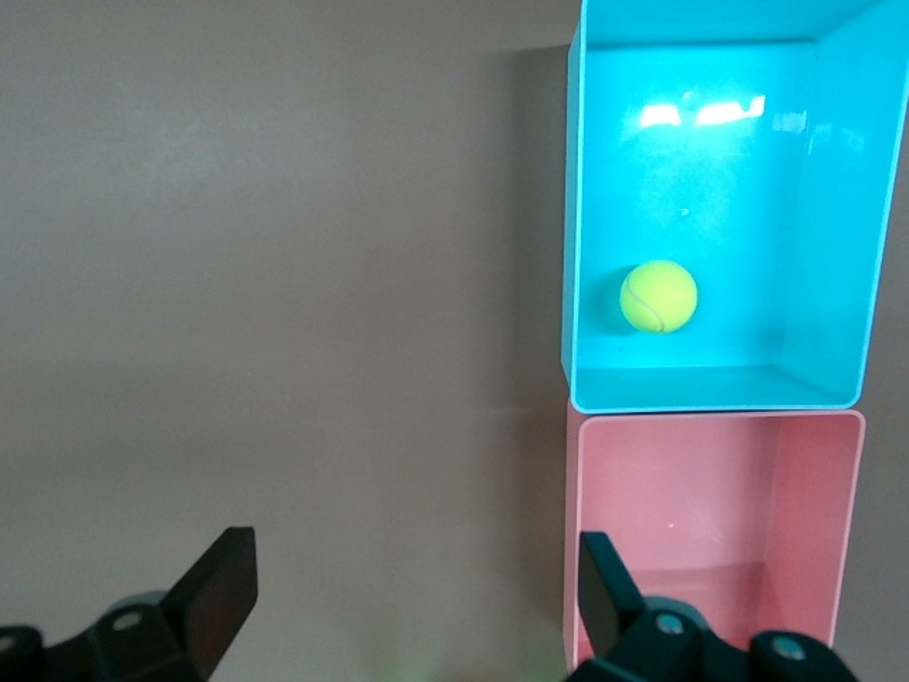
Input: Exercise: find the lateral displacement from the fingertips to the tennis ball seen at <658, 299>. [centimeters]
Output: Right: 18.5 centimetres.
Input: Gripper vs the tennis ball seen at <658, 299> in the camera picture: move up or move down to point straight at it?
Output: Up.
Input: Camera-to-tennis ball seen at <658, 299> range? [centimeters]
Output: 46.9 centimetres.
